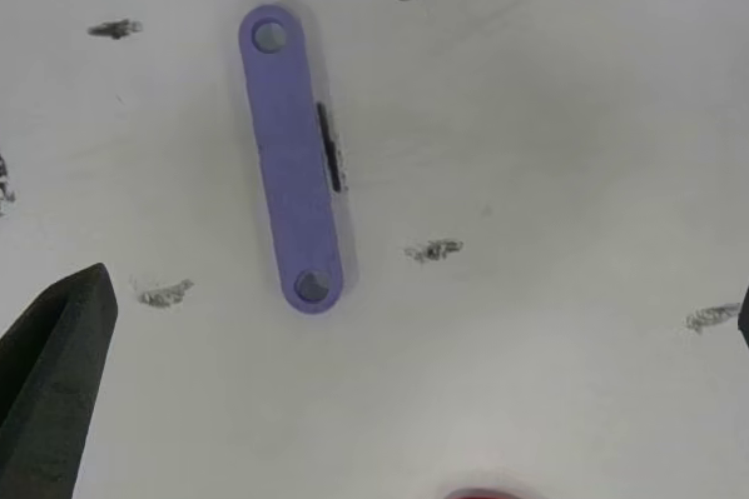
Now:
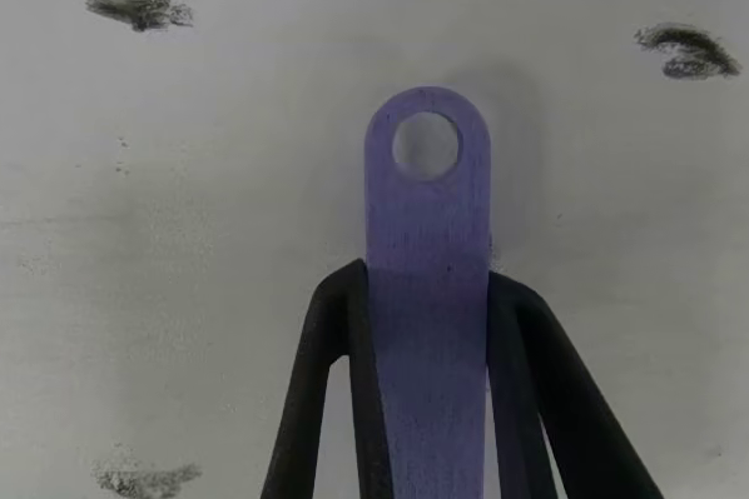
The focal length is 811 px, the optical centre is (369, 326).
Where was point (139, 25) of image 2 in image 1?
[116, 36]
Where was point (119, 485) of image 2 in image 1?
[150, 300]
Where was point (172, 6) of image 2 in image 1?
[130, 23]
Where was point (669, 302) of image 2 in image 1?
[435, 125]
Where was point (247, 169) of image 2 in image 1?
[186, 100]
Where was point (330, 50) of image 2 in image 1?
[216, 27]
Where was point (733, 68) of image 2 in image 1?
out of view
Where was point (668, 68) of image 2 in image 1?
out of view
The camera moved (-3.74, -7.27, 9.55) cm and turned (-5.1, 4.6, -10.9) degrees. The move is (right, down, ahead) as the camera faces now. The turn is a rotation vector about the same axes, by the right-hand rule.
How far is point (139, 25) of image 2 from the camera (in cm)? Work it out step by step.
Match in image 1: (116, 36)
Lens distortion: small
Without the rotation = (116, 36) rotated by (5.1, -4.6, 10.9) degrees = (102, -110)
Shift in y = -110 - 25 = -135 px
Pixels from centre = -110 - 326 = -436 px
Depth = (focal length * move down - pixels from centre * move ahead) / shift = (811 * (-7.27) - (-436) * 9.55) / (-135) = (-5895.97 - (-4163.8)) / (-135) = -1732.17 / (-135) = 12.8 cm
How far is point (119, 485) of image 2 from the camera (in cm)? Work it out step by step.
Match in image 1: (150, 300)
Lens distortion: small
Without the rotation = (150, 300) rotated by (5.1, -4.6, 10.9) degrees = (93, 177)
Shift in y = 177 - 485 = -308 px
Pixels from centre = 177 - 326 = -149 px
Depth = (focal length * move down - pixels from centre * move ahead) / shift = (811 * (-7.27) - (-149) * 9.55) / (-308) = (-5895.97 - (-1422.95)) / (-308) = -4473.02 / (-308) = 14.5 cm
